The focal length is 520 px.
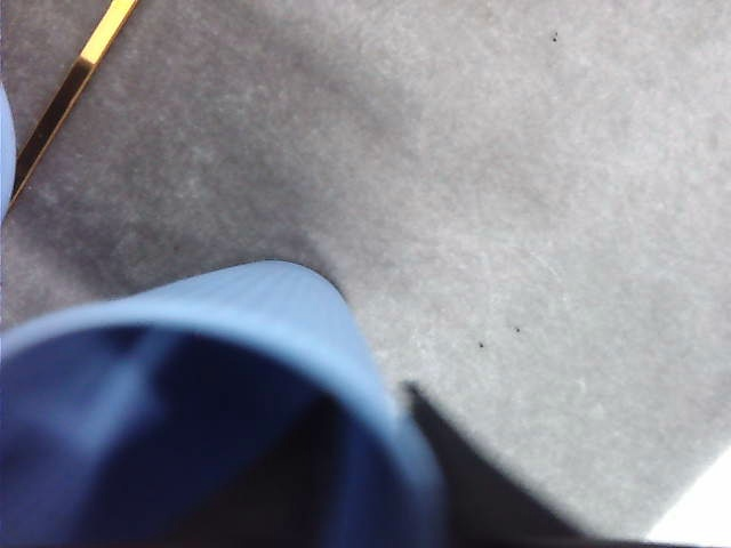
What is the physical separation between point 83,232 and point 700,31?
213mm

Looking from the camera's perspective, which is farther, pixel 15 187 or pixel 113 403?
pixel 15 187

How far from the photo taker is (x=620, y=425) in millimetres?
194

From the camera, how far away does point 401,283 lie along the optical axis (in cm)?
18.1

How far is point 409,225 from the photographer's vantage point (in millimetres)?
177

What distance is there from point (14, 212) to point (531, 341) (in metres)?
0.182

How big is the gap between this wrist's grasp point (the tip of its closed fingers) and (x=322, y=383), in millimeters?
39

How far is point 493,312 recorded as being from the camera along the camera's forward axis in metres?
0.184

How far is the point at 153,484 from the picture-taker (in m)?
0.129

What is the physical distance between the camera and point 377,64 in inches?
6.59

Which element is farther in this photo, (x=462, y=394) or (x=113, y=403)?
(x=462, y=394)

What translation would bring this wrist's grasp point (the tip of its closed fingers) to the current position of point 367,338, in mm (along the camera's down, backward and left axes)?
(-7, -62, 3)

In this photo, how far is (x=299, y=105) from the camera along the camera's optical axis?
0.555 ft

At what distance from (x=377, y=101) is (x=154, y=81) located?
71 mm

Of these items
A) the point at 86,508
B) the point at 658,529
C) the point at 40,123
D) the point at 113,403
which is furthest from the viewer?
the point at 658,529

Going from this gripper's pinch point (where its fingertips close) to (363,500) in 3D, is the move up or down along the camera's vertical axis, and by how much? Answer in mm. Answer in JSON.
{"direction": "down", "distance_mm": 22}

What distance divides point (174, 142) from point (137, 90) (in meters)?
0.019

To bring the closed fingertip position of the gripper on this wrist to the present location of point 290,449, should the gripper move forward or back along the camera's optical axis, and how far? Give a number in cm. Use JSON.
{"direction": "back", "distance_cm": 3.3}

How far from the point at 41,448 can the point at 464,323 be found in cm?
13.1

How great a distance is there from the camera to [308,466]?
85mm

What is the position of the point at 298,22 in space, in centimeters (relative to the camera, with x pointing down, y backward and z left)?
(-8.0, -16.4, 2.4)

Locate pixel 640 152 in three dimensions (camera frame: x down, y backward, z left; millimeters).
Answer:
(-41, -175, -89)

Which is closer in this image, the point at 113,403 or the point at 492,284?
the point at 113,403

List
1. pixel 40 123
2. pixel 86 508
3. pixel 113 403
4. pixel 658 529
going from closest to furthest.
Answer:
pixel 86 508
pixel 113 403
pixel 40 123
pixel 658 529

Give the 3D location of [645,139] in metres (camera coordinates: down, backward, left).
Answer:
(-0.045, -0.174, -0.091)

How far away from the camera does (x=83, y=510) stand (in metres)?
0.121

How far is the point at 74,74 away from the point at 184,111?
0.117 feet
